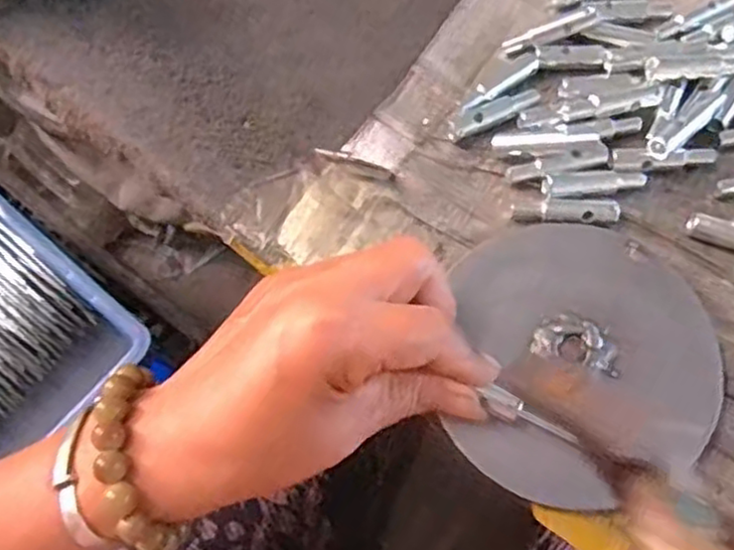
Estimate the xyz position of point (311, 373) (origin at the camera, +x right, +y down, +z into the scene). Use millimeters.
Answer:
(-20, 35, 242)

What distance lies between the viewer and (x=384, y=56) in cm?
37.7

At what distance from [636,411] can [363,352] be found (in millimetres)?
129

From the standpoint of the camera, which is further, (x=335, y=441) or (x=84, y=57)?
(x=84, y=57)

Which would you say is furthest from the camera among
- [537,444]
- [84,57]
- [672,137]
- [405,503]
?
[405,503]

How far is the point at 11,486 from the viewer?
0.277m

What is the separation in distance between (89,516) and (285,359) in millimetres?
96

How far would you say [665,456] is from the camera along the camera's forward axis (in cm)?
28.1

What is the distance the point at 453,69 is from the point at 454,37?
22 mm

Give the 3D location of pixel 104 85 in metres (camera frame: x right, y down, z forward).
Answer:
(-0.143, -0.103, 0.371)

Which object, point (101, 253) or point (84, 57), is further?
point (101, 253)

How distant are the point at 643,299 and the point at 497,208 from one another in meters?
0.081

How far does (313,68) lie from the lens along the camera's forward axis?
37.3 cm

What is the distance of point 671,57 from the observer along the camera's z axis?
1.154 ft

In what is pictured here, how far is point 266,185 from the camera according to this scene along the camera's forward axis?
1.140 ft

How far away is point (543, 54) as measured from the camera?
364mm

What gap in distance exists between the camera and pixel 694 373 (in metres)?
0.298

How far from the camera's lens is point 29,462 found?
282mm

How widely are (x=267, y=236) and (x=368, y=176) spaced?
0.059 meters

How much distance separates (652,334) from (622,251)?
0.134 feet

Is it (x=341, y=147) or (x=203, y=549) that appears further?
(x=203, y=549)

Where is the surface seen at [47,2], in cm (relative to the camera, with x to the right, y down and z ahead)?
(-18.6, -15.9, 39.6)

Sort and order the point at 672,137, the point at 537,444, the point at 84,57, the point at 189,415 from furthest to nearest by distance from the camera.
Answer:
the point at 84,57 → the point at 672,137 → the point at 537,444 → the point at 189,415
